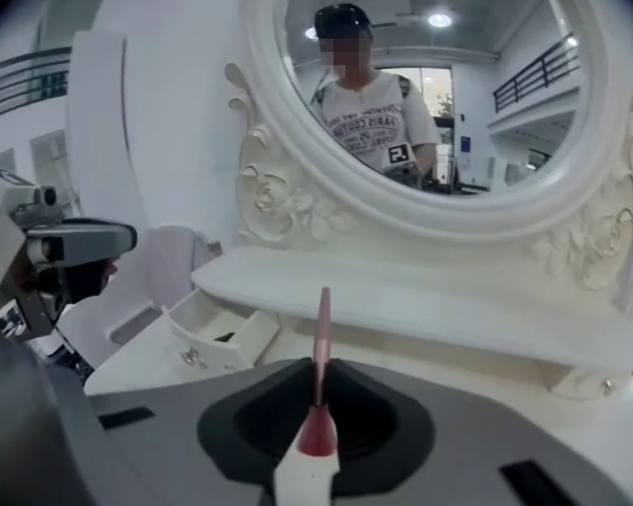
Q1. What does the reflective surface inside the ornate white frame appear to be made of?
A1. Mirrored glass

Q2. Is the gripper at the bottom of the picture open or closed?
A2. The gripper appears to be closed.

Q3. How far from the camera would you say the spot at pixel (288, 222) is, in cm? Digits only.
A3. 28.9

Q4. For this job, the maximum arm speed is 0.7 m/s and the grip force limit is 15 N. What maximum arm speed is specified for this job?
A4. The maximum arm speed specified is 0.7 m/s.

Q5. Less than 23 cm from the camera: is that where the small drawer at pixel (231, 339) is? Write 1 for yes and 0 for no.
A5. 1

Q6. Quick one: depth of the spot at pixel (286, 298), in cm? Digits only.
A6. 19.9

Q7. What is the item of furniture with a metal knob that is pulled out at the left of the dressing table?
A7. A white drawer

